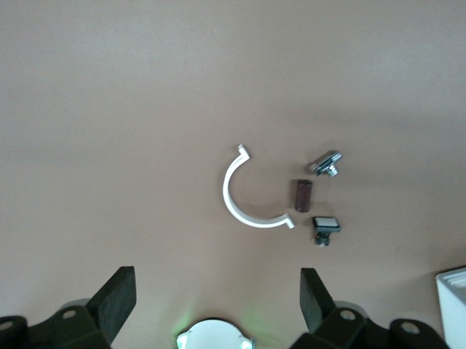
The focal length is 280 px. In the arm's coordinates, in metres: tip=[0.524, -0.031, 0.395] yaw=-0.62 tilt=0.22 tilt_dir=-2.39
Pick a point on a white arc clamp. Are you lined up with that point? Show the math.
White arc clamp: pixel (245, 218)
Spot straight below the gripper: (238, 148)
Error right in the picture ≈ 0.011 m
Error up in the picture ≈ -0.147 m
Picture right, in the arm's axes = (cos(yaw), sin(yaw)) = (cos(-0.62), sin(-0.62)) = (0.814, -0.581)
Picture up, in the arm's axes = (-sin(yaw), cos(yaw)) = (0.581, 0.814)
Move = error right * picture right + error up * picture up = 0.011 * (0.814, -0.581) + (-0.147) * (0.581, 0.814) = (-0.076, -0.126) m
New position = tip + move = (0.524, -0.031) + (-0.076, -0.126) = (0.448, -0.157) m
Distance to move = sqrt((-0.076)^2 + (-0.126)^2) = 0.147 m
Lined up (within 0.02 m)? 0.147 >= 0.02, so no
